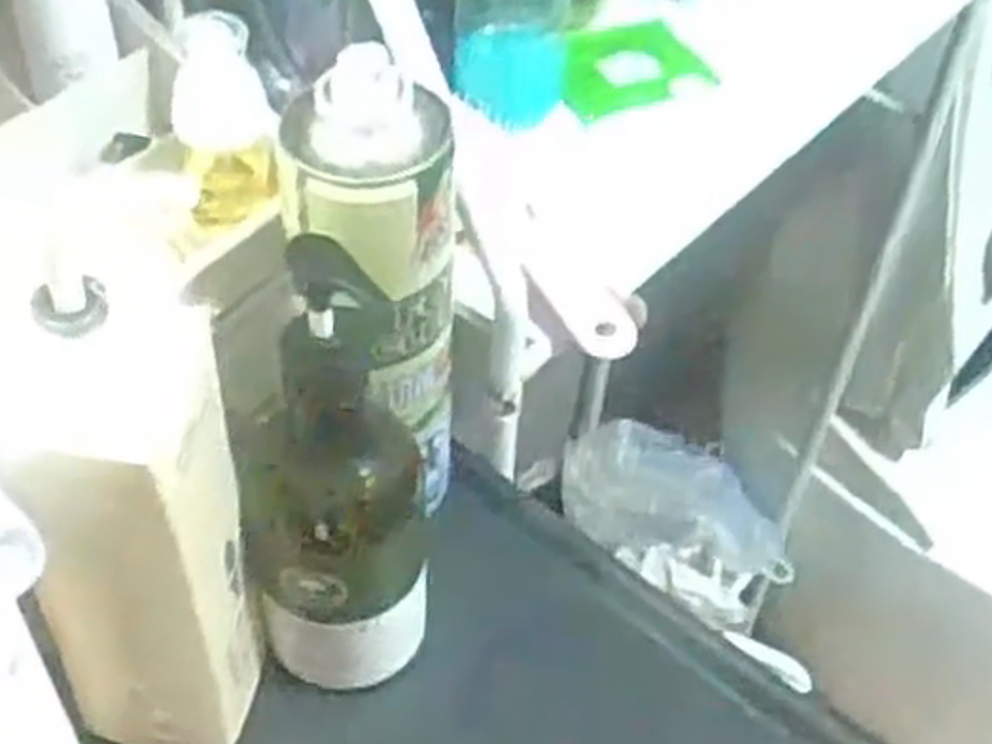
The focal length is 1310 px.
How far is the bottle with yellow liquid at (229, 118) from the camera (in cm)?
52.1
